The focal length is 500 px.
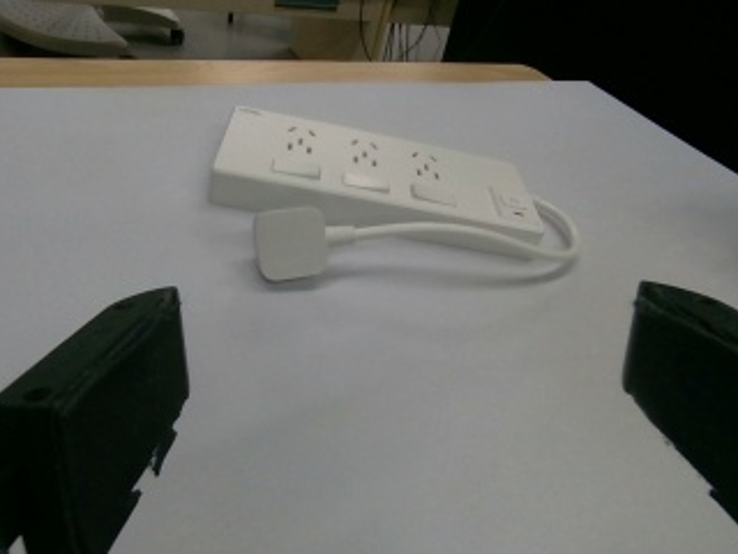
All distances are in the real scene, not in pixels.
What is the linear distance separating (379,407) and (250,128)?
20.5 cm

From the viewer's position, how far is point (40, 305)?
0.723 ft

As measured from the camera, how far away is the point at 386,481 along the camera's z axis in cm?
20.2

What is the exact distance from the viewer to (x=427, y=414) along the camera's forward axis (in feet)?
0.759

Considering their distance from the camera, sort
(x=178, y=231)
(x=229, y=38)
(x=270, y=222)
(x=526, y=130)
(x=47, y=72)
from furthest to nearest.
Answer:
(x=229, y=38) → (x=526, y=130) → (x=47, y=72) → (x=178, y=231) → (x=270, y=222)

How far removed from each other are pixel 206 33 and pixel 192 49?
0.204 m

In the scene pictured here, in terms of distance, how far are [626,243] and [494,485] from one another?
25.7 cm

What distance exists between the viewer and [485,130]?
0.479 meters

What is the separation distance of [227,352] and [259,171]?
0.384ft

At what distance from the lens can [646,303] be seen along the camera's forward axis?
0.087 m

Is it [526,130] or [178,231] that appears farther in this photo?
[526,130]

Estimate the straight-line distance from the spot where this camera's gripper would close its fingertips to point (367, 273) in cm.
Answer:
17.8

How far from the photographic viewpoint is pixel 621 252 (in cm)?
38.0

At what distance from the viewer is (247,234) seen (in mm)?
289

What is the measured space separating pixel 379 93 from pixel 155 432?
1.481 ft

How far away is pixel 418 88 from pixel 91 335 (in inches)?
19.49

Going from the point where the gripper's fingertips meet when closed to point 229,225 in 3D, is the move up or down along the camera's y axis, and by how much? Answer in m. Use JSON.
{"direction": "up", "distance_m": 0.038}

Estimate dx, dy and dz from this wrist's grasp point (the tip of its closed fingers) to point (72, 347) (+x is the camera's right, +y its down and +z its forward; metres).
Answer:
(-0.048, 0.002, -0.045)

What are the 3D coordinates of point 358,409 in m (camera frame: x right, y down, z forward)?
(-0.005, 0.059, 0.223)

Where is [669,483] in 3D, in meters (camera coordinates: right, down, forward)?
(0.140, 0.096, 0.236)

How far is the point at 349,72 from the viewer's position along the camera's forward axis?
0.553m

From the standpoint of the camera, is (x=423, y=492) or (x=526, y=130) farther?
(x=526, y=130)

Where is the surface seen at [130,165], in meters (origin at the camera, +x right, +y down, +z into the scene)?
(-0.150, -0.070, 0.310)

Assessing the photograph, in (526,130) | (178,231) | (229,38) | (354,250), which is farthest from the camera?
(229,38)

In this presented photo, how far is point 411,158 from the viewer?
13.84 inches

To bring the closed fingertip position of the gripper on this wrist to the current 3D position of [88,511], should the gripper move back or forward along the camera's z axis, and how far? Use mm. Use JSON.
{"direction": "back", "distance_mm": 52}

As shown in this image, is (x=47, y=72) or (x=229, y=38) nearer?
(x=47, y=72)
